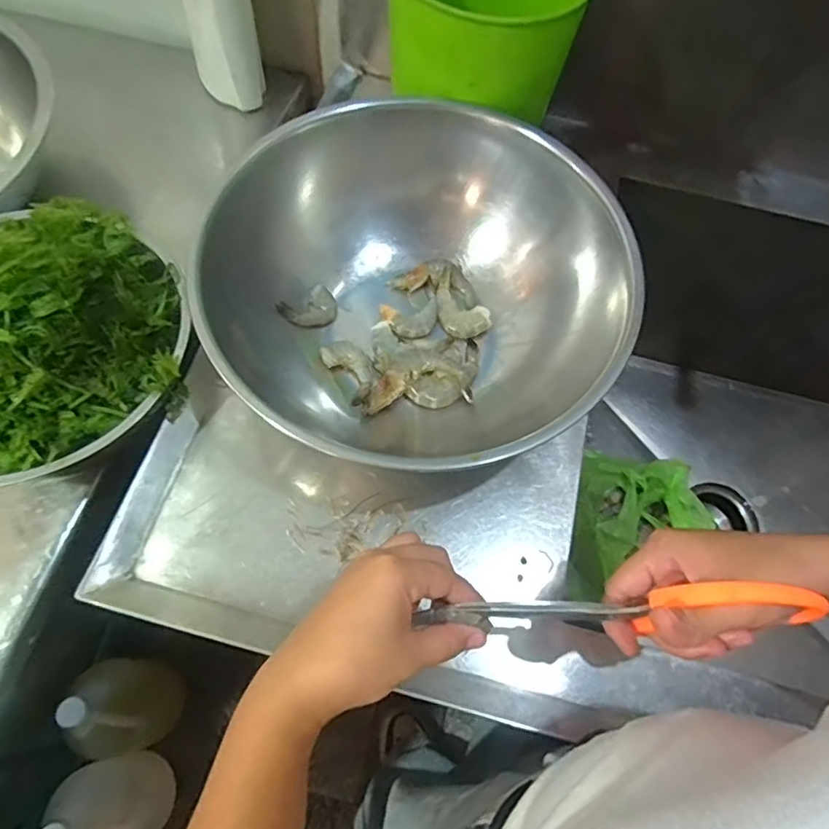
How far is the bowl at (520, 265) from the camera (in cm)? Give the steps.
Edges: (190, 283), (644, 283)
Actual size ≈ 35.0 cm
Size in the image = 644 - 190 = 454 px
Focal length ≈ 570 px
Depth = focal length × actual size / size in the image = 570 × 35.0 / 454 = 43.9 cm
